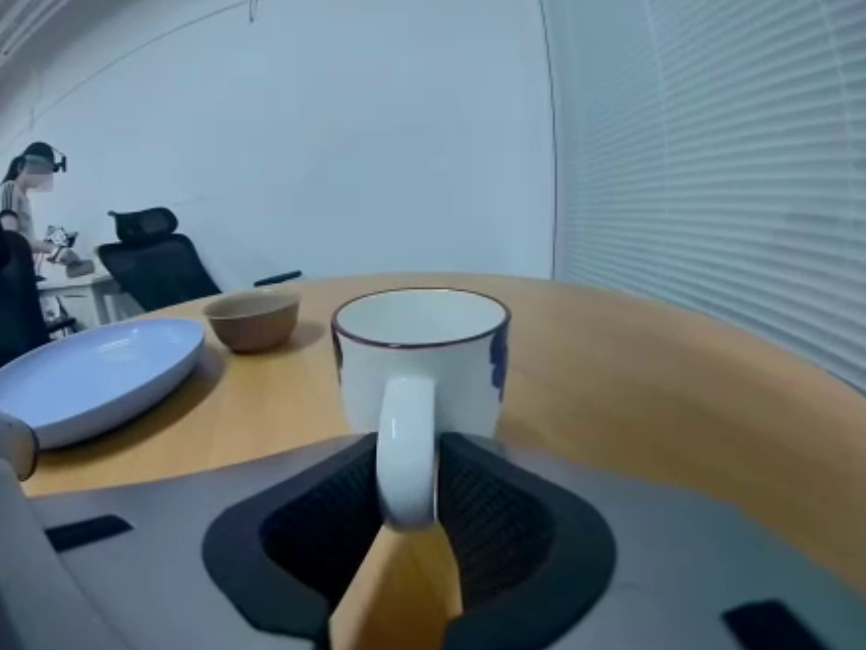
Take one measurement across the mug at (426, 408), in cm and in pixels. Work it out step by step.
True size ≈ 6.2 cm
Edges: (345, 408), (498, 408)
Size in pixels = 498 - 345 = 153 px
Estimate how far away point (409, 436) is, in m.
0.089
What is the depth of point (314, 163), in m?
1.294
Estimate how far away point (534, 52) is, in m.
0.967
